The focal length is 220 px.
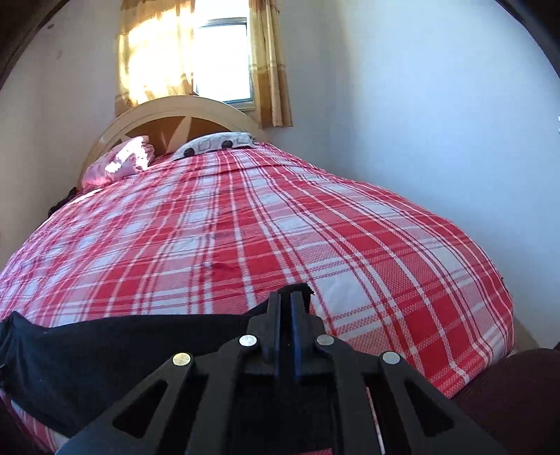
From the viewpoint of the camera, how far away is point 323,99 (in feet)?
5.563

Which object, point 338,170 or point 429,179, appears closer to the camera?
point 429,179

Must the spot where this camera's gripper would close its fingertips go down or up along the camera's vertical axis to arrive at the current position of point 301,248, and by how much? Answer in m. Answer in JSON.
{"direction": "up", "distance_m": 0.028}

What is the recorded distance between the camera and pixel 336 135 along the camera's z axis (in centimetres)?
179.9

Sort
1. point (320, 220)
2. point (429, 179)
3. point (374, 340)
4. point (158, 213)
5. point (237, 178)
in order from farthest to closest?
1. point (429, 179)
2. point (237, 178)
3. point (158, 213)
4. point (320, 220)
5. point (374, 340)

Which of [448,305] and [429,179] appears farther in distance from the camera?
[429,179]

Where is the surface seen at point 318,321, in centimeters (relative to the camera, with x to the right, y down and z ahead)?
(1.7, 3.7, 9.4)

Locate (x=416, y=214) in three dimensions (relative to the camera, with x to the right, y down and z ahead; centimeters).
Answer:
(24.8, -5.0, 34.0)

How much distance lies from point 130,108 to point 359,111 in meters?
1.926

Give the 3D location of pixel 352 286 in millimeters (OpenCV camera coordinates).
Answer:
(68, 44, 199)

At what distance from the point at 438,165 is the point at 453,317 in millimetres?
1135

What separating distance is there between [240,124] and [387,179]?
1.244 metres

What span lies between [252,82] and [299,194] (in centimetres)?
161.1

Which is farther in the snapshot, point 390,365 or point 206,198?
point 206,198

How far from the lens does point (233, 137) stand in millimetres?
1331

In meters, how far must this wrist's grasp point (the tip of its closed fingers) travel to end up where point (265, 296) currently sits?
0.070

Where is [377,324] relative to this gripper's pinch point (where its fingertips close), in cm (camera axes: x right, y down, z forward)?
(8.3, 3.6, 3.6)

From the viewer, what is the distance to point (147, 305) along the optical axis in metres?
0.186

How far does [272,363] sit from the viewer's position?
70 millimetres

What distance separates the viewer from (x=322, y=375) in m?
0.064

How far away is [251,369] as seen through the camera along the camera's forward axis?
67 millimetres

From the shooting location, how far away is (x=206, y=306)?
0.612 ft

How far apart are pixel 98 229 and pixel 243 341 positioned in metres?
0.636

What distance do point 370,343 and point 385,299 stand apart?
49 mm

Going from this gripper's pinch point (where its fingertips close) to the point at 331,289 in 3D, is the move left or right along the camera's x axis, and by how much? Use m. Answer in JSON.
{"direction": "right", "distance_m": 0.046}

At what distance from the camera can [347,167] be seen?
176.4 centimetres

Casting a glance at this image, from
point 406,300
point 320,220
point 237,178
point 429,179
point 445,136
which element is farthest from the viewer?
point 429,179
